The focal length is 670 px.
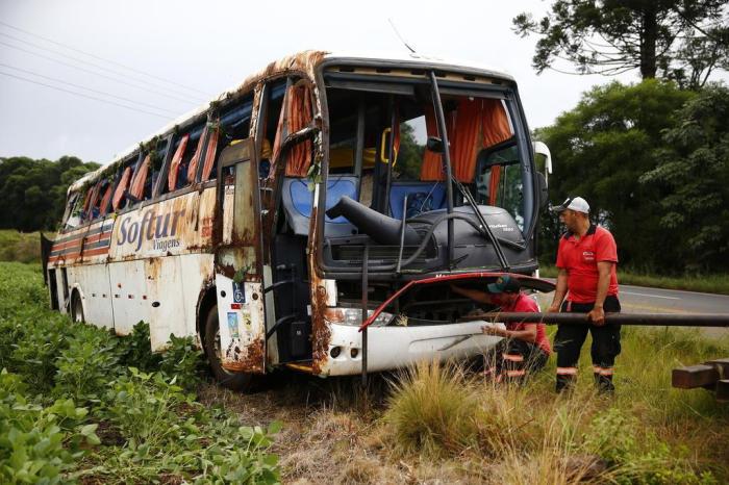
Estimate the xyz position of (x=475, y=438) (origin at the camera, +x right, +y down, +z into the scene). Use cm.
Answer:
(71, 125, 428)

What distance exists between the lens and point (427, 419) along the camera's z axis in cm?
451

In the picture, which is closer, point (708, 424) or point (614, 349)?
point (708, 424)

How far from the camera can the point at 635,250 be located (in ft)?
83.3

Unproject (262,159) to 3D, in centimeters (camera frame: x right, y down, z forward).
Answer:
(-96, -78, 631)

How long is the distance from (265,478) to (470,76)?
4.23m

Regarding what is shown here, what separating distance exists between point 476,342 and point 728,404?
2016mm

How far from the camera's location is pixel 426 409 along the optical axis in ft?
14.8

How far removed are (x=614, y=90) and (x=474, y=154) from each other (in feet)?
75.1

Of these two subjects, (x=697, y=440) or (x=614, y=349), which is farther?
(x=614, y=349)

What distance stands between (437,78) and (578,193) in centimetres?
2232

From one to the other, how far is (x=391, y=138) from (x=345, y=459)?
3399 mm

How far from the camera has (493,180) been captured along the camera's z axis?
6992 millimetres

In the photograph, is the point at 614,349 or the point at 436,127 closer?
the point at 614,349

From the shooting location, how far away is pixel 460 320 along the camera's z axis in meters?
5.98

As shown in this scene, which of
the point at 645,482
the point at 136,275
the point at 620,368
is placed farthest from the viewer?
the point at 136,275

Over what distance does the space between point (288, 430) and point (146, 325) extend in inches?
138

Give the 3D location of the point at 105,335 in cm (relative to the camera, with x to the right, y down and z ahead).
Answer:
(-265, 96, 686)

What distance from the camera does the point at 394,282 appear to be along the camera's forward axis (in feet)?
18.4

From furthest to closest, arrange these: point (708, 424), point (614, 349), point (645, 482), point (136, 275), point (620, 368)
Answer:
point (136, 275), point (620, 368), point (614, 349), point (708, 424), point (645, 482)

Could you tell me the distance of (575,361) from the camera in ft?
18.9

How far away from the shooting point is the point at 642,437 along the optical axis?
420 centimetres

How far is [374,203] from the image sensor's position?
6.79 metres
